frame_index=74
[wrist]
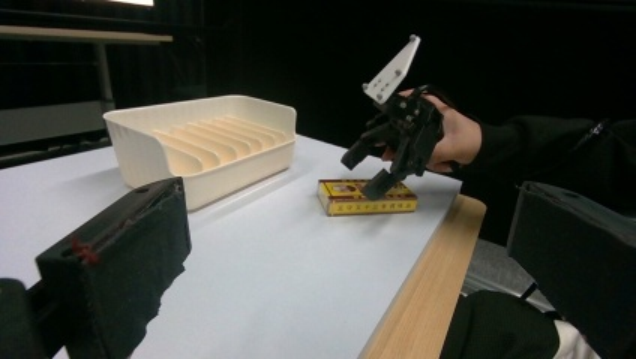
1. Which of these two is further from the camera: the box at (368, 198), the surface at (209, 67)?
The surface at (209, 67)
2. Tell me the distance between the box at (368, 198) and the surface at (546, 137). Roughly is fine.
22 cm
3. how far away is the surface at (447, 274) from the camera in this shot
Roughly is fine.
35 cm
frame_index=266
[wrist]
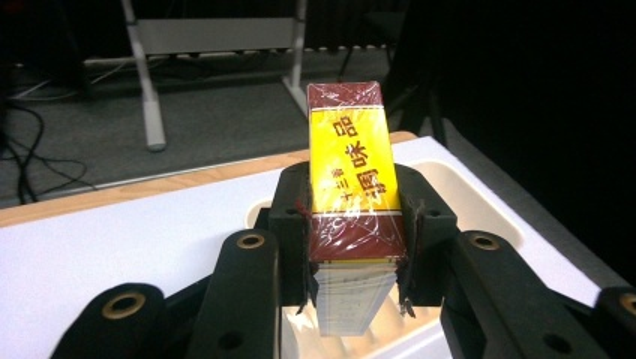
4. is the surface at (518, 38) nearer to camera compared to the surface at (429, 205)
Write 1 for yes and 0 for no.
0
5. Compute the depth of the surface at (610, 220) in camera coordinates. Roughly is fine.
107 cm
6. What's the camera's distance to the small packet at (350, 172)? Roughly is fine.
8 cm
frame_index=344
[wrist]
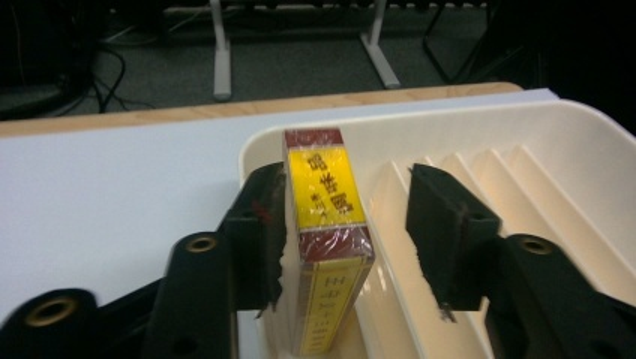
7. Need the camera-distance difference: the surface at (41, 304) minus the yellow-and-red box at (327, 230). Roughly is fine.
-5 cm
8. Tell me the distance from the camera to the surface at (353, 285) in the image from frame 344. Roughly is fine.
11 cm
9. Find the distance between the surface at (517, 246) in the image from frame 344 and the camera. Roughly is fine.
7 cm
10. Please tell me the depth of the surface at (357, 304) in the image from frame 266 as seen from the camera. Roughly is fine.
10 cm
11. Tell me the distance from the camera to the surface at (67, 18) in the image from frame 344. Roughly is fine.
132 cm
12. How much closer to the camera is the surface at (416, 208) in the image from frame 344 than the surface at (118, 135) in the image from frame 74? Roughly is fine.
27 cm
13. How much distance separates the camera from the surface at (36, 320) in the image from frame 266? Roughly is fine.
28 cm
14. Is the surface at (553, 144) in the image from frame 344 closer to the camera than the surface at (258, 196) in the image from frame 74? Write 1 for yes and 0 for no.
1
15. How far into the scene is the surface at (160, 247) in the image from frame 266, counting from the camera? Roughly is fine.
34 cm
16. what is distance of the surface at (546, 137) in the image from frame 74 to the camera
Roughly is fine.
37 cm
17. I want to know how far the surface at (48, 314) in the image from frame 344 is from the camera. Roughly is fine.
5 cm
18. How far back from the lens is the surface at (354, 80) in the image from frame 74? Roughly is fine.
134 cm
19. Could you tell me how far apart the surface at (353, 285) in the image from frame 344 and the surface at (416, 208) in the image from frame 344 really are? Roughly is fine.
3 cm
